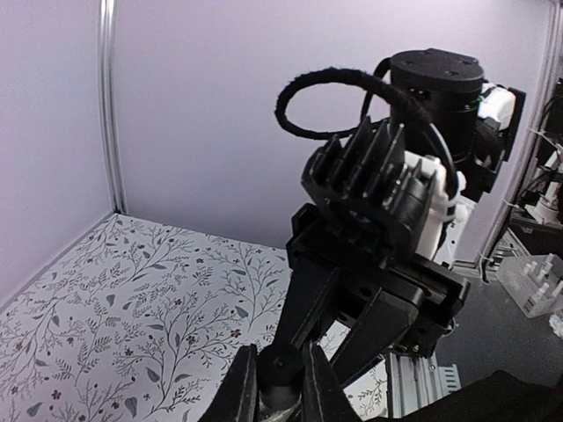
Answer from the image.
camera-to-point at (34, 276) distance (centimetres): 49.0
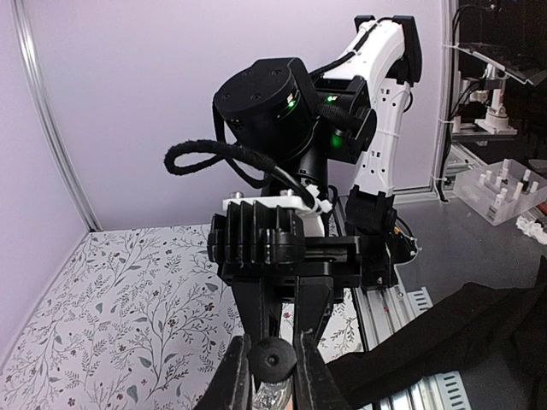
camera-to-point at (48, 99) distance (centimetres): 59.7
